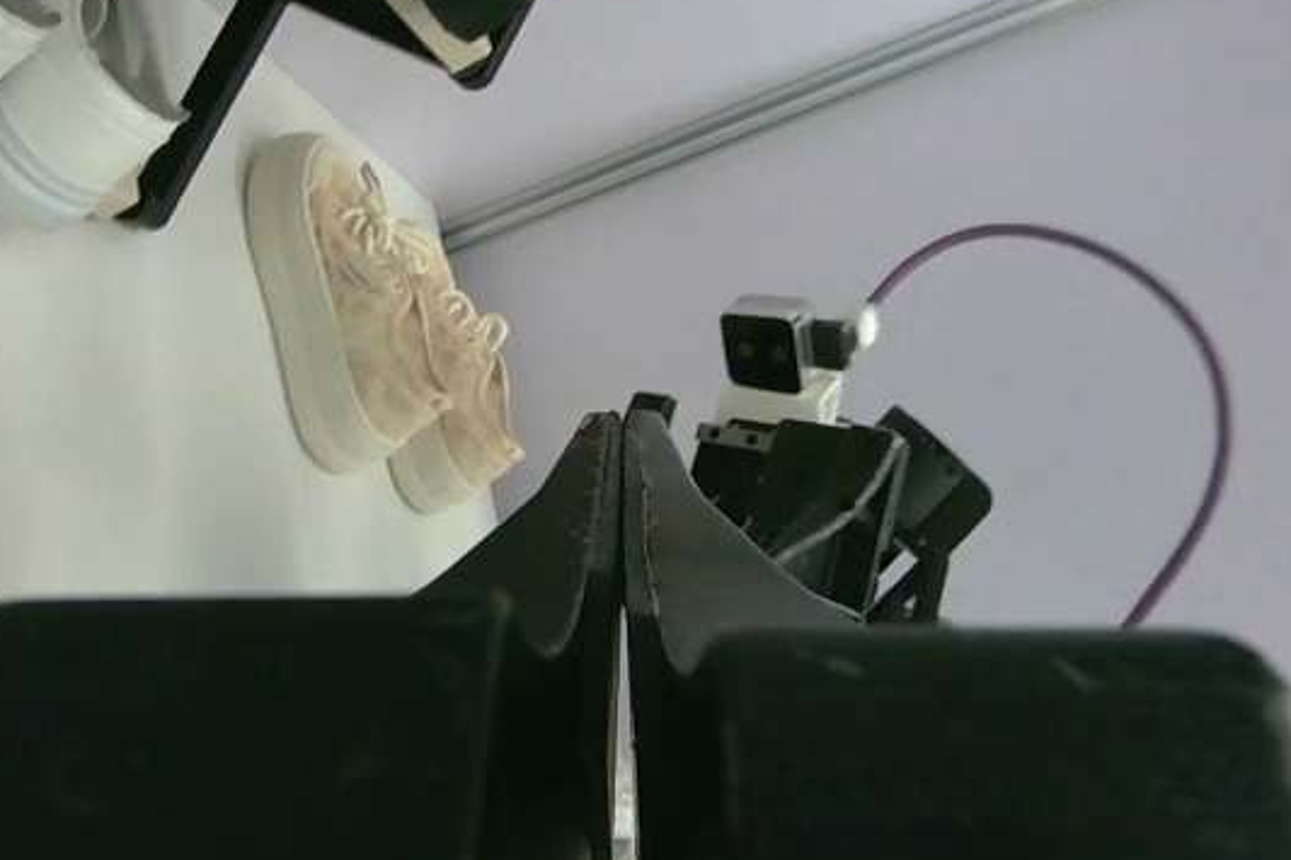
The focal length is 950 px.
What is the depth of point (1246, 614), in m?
0.735
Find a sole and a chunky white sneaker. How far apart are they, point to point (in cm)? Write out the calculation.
Sole: at (337, 432), depth ≈ 61.2 cm
Chunky white sneaker: at (352, 330), depth ≈ 62.1 cm
Difference across the image ≈ 6.6 cm
Depth difference = 62.1 - 61.2 = 0.9 cm
Total distance = sqrt(difference across the image^2 + depth difference^2) = sqrt(6.6^2 + 0.9^2) = 6.7 cm
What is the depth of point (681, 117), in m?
0.991
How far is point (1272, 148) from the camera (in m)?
0.841
